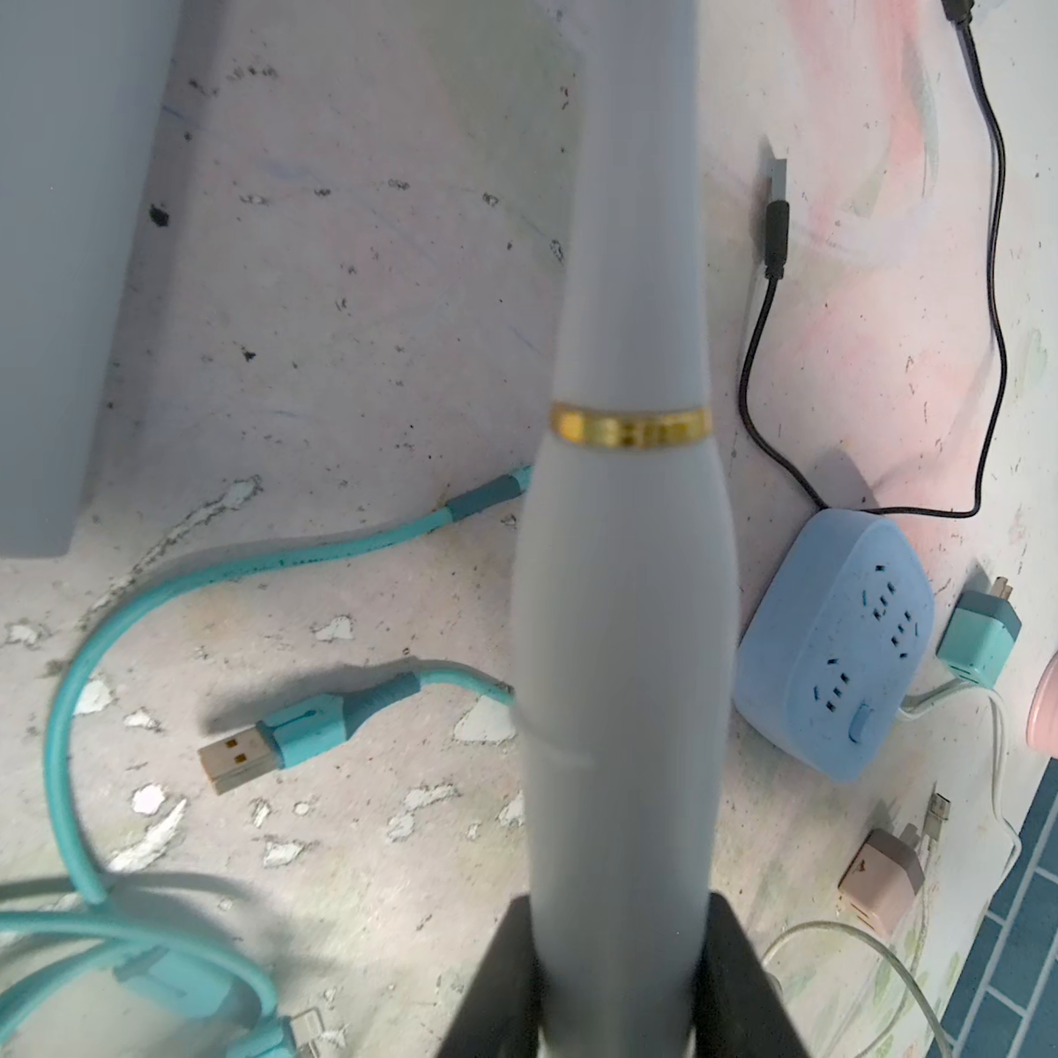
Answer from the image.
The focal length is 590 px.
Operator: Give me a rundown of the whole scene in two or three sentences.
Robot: A smooth white object with a gold band runs down the middle of the view, with dark gripper fingers around its lower end. Behind it is a worn, paint-smeared surface with teal, black and white cables, a blue power strip, and a teal and a pink charger. A grey panel-like shape fills the upper left, and blue tiles show at the lower right.
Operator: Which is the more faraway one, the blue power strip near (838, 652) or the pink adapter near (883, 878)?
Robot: the pink adapter
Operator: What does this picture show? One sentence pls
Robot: A gripper camera view of a white object with a gold band, above a chipped, paint-smeared surface scattered with USB cables, chargers and a blue power strip.
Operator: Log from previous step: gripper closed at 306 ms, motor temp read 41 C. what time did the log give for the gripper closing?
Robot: 306 ms
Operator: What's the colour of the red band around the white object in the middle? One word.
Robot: Gold
